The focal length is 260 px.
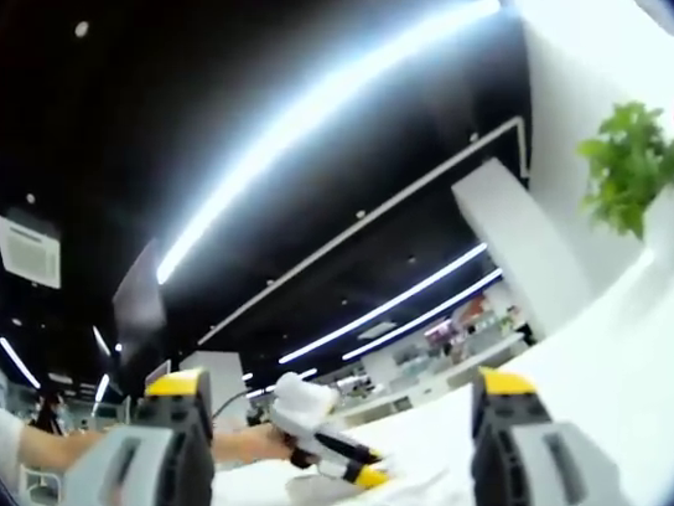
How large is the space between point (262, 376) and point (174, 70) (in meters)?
5.754

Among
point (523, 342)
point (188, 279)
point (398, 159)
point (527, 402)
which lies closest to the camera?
point (527, 402)

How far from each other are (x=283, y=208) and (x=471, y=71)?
8.095 feet

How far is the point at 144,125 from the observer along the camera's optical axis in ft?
4.603

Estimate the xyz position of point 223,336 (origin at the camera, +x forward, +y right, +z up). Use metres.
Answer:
(4.283, -2.105, -1.532)

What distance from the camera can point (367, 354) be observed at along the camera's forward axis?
17.178 feet

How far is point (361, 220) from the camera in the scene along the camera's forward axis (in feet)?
9.537

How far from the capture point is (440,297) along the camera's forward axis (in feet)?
16.767

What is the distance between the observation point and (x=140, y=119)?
1.346 metres

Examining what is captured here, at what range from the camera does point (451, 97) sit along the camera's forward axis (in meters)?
2.077

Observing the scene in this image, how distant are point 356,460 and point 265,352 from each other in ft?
18.277

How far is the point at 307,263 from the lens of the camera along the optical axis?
3229 millimetres

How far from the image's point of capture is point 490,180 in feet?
8.541

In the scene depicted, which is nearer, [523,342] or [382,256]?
[523,342]

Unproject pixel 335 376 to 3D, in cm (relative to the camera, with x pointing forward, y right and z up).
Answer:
(502.3, -4.5, -260.0)

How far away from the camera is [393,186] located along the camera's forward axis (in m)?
2.856

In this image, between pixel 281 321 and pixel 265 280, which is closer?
pixel 265 280

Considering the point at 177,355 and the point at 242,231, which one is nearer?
the point at 242,231

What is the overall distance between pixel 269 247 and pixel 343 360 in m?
3.241

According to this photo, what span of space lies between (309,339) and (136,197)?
434.0 cm

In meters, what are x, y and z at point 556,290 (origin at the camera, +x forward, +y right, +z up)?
(1.849, 2.172, -0.351)

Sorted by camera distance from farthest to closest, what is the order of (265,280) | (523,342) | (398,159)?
(265,280) → (398,159) → (523,342)

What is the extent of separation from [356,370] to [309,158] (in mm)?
4299
